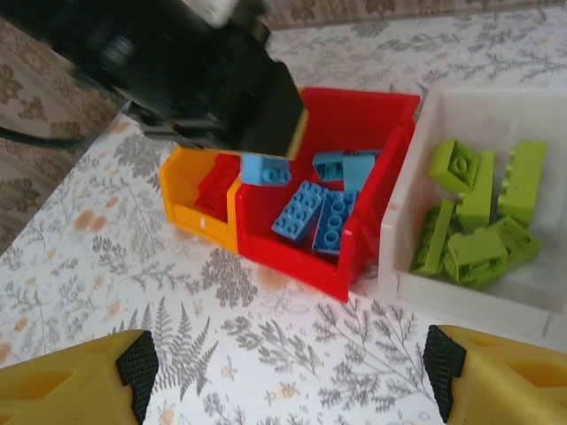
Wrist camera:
After trading the spots of the studded lime-green lego near (520, 183) and the small blue plastic brick near (339, 203), which way would the small blue plastic brick near (339, 203) have moved in the picture, left or right?
Answer:
right
On which side should I place a label so it sits over the smooth white bin near (489, 117), left or right?
Answer:
right
Would tapping the studded lime-green lego near (520, 183) from the left move it closer to the middle of the image?
Answer:
no
